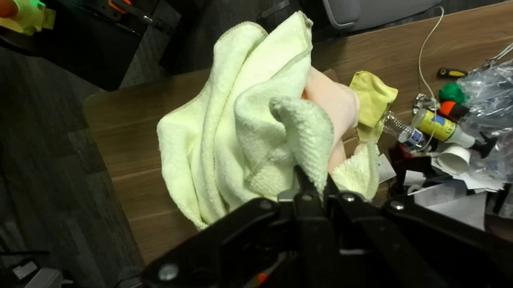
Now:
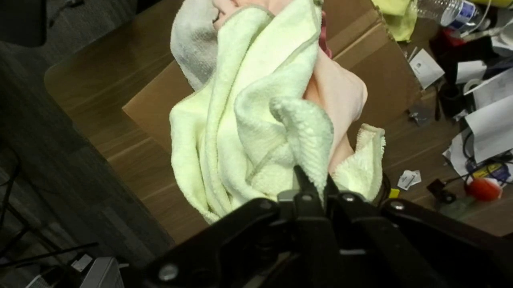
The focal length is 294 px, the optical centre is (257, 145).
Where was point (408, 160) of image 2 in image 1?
hidden
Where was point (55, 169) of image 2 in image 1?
[34, 169]
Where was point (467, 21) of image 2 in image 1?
[416, 143]
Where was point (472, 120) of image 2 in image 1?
hidden
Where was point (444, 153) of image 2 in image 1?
hidden
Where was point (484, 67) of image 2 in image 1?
[424, 178]
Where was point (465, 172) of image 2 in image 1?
hidden
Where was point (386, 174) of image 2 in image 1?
hidden
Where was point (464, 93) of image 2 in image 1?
[408, 193]
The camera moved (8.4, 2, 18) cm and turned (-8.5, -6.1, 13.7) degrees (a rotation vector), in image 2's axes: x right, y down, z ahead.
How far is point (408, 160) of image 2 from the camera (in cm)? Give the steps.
Same point in image 1: hidden, so can't triangulate
Estimated depth: about 92.0 cm
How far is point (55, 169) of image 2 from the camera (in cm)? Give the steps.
Same point in image 1: (34, 169)
Lens distortion: small
With the camera's turn undone = (34, 169) rotated by (8.5, 6.1, -13.7) degrees = (88, 170)
Disparity in x = 88 - 55 = 33 px
Pixels from centre = 88 - 257 = -169 px
Depth = (focal length * move right - pixels from centre * move ahead) / disparity = (294 * 8.4 - (-169) * 18) / 33 = (2469.6 - (-3042)) / 33 = 5511.6 / 33 = 167.0 cm
